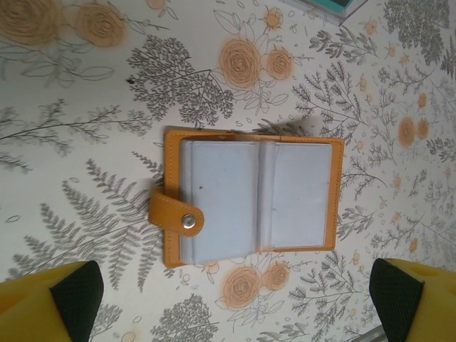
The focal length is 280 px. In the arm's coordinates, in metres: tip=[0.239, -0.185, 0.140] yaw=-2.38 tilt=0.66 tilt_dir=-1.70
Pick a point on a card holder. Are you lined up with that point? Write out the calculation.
Card holder: at (278, 192)
Spot straight below the gripper: (151, 215)
Gap right in the image: about 0.111 m
Gap up in the image: about 0.006 m
Image right, in the arm's axes = (cos(yaw), sin(yaw)) = (cos(-2.38), sin(-2.38)) = (-0.724, -0.690)
Image up, in the arm's axes = (-sin(yaw), cos(yaw)) = (0.690, -0.724)
Move = gap right * image right + gap up * image up = 0.111 * (-0.724, -0.690) + 0.006 * (0.690, -0.724) = (-0.076, -0.081) m
New position = tip + move = (0.239, -0.185) + (-0.076, -0.081) = (0.163, -0.266) m
Length of the move = sqrt((-0.076)^2 + (-0.081)^2) = 0.111 m
Lined up (within 0.02 m)? 0.111 >= 0.02, so no
